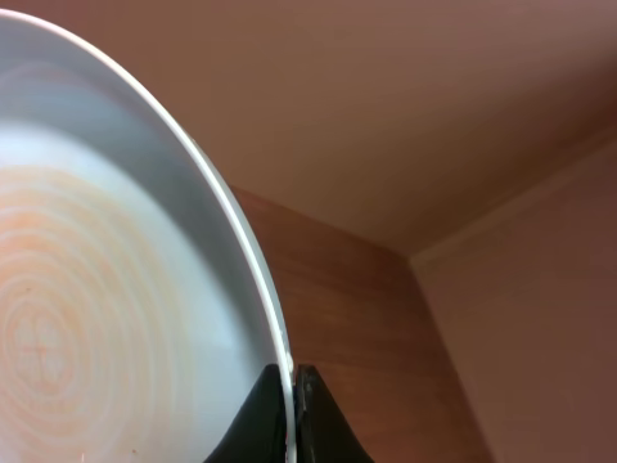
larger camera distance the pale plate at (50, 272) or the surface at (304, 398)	The pale plate at (50, 272)
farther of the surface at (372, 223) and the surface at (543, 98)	The surface at (372, 223)
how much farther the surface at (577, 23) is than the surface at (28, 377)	34.8 cm
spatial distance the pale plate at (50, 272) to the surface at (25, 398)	4.9 cm
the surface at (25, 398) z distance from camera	14.6 cm
